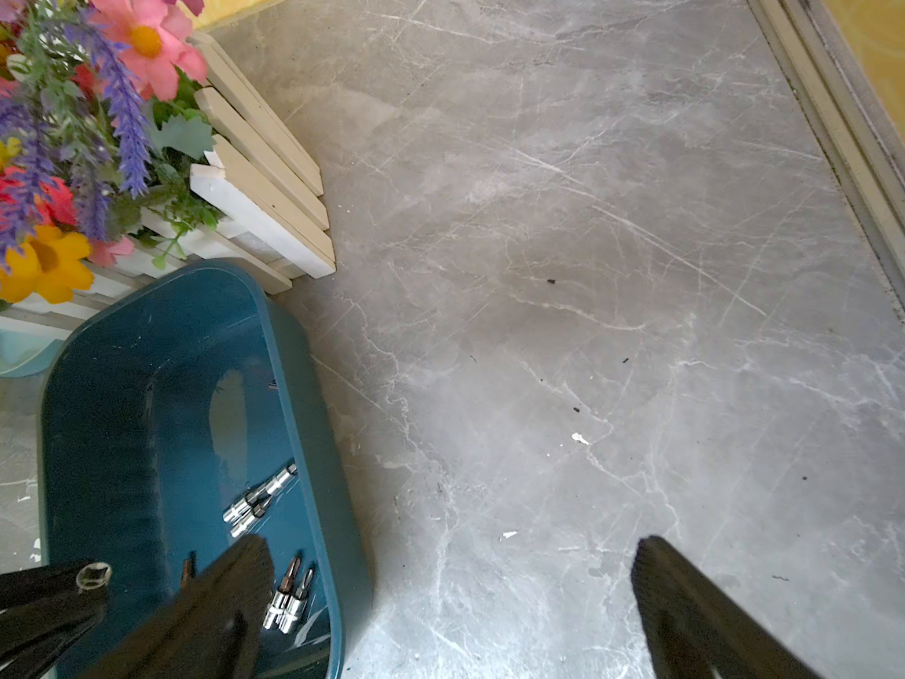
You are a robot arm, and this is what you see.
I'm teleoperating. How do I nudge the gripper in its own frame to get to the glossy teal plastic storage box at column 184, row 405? 20.1 cm left / 9.1 cm down / 17.8 cm forward
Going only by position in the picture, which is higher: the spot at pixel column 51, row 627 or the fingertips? The fingertips
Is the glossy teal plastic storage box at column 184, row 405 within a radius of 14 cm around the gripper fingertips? Nope
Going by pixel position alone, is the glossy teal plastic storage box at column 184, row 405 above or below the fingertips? Above
